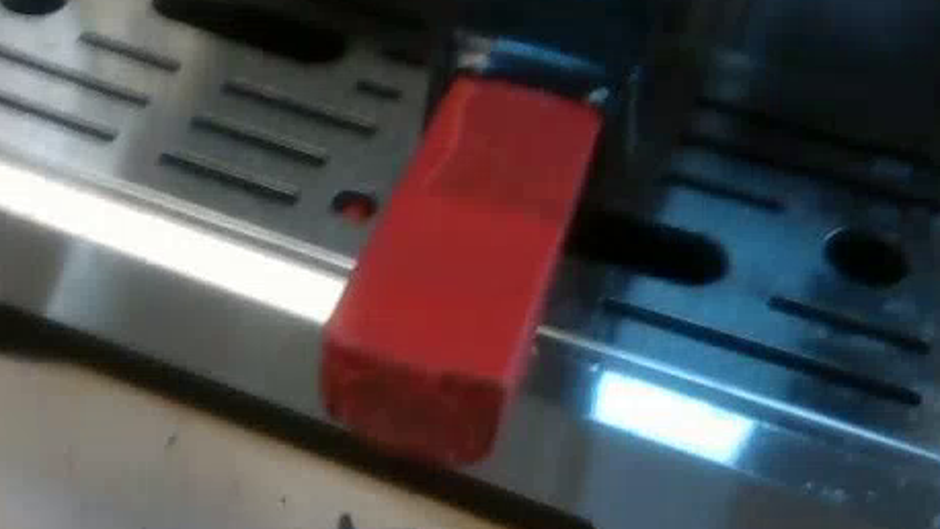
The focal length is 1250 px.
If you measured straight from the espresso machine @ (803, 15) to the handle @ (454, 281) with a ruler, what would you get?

About 21.8 cm, straight-line.

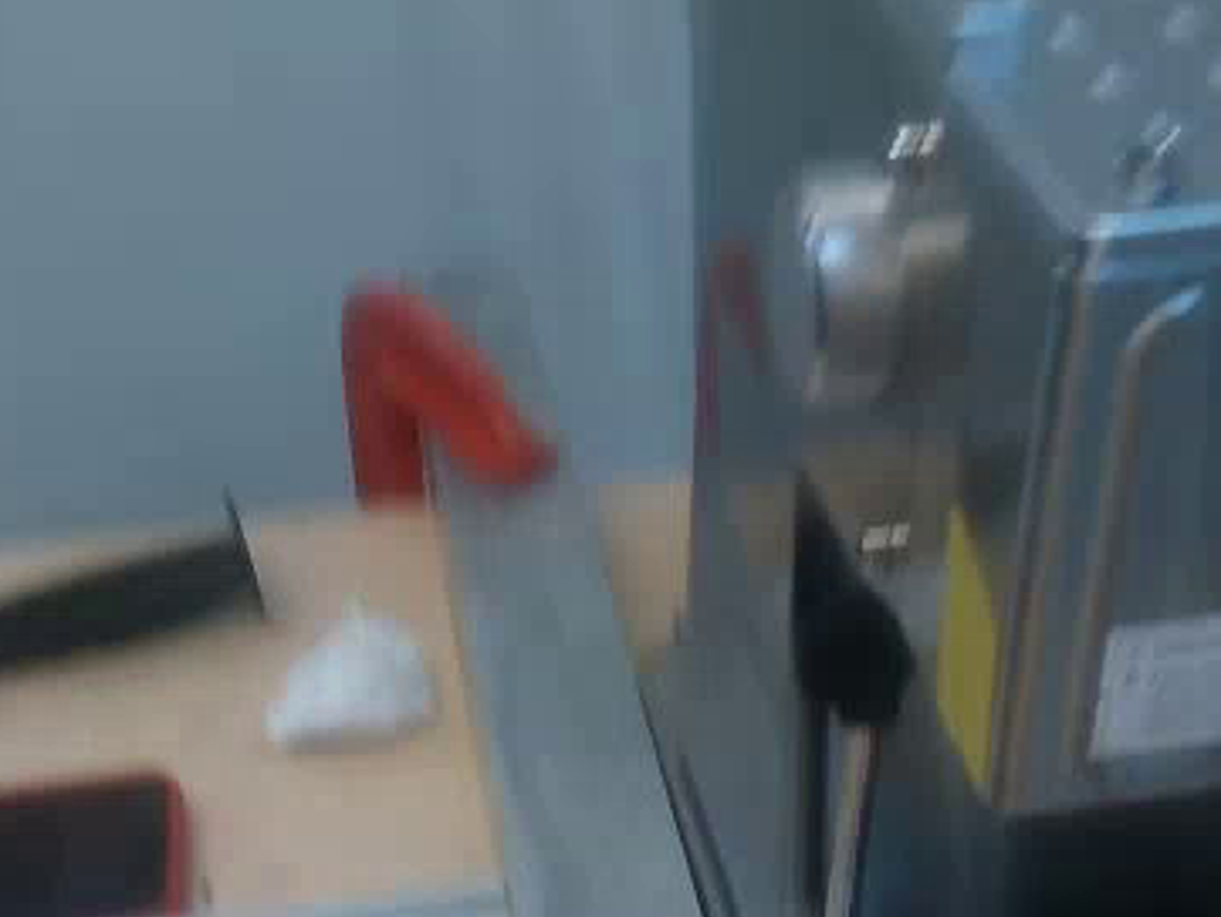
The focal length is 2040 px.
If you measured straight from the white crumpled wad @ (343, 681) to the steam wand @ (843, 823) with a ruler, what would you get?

About 26.7 cm, straight-line.

